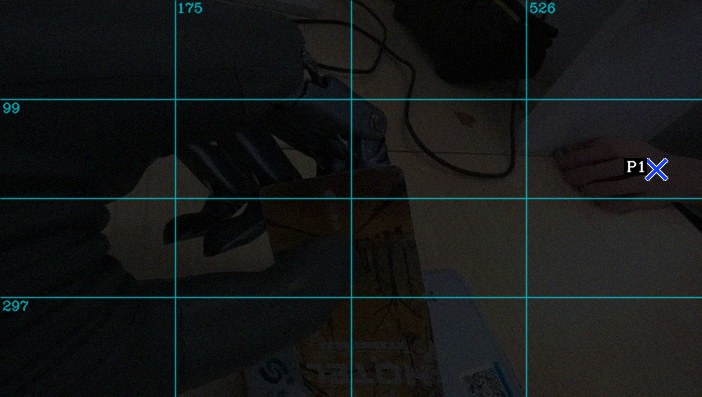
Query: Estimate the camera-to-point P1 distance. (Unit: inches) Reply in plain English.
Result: I'd estimate 14.0 in.
